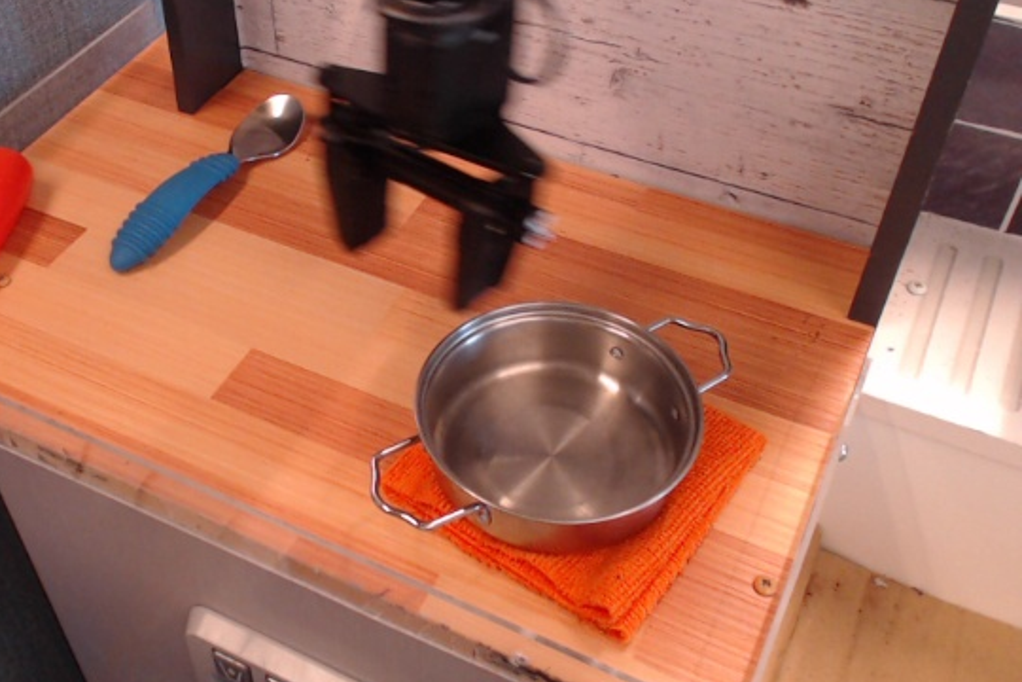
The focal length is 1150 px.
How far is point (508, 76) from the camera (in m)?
0.42
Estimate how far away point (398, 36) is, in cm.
39.1
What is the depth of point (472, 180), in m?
0.41
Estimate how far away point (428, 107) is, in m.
0.40
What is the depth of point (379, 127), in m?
0.44
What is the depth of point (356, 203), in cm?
45.1
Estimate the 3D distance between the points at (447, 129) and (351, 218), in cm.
6.8
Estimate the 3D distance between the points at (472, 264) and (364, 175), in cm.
6.8
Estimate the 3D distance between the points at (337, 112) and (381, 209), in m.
0.05
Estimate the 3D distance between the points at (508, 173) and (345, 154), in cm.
6.6
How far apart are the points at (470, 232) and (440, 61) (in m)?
0.06
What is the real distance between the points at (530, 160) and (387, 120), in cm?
5.7
